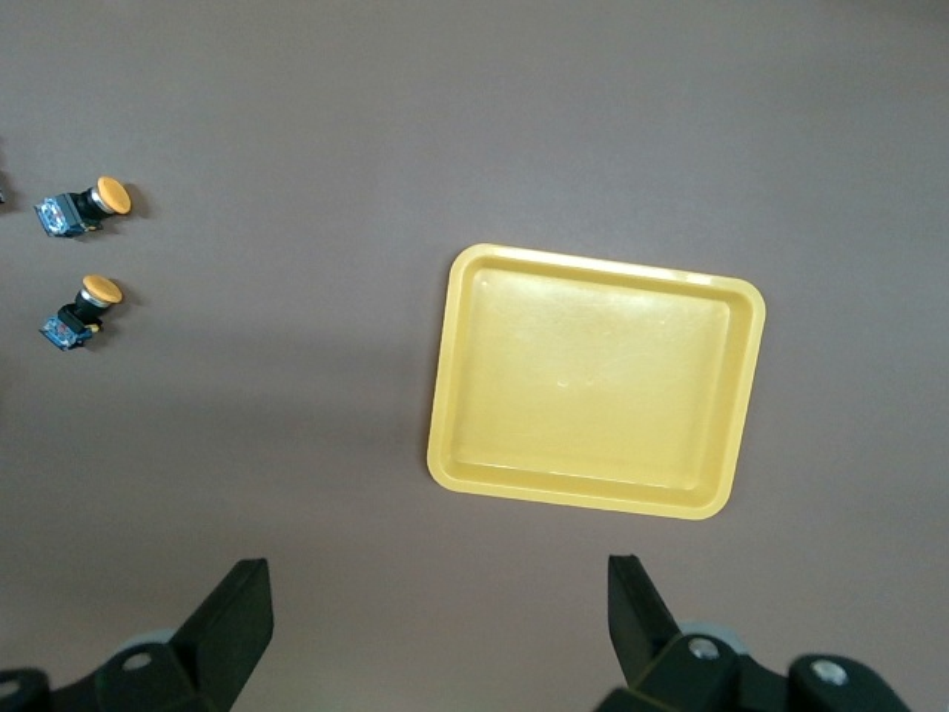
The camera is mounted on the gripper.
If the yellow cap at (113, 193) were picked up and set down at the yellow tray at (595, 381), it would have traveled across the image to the right.
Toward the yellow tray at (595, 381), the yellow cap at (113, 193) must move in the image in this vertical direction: down.
